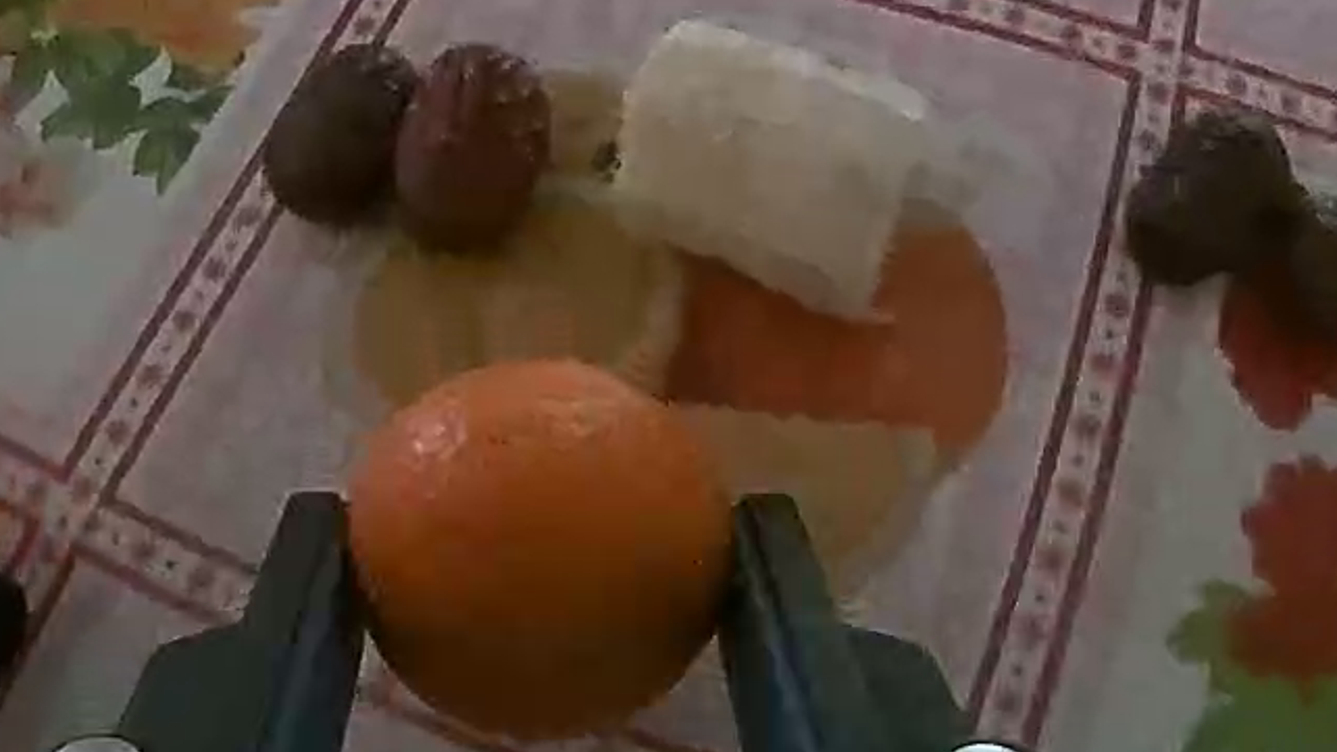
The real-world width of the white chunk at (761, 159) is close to 3.6 cm.
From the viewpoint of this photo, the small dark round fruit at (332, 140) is 17.4 cm away.
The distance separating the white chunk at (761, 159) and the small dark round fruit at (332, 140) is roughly 5.9 cm.
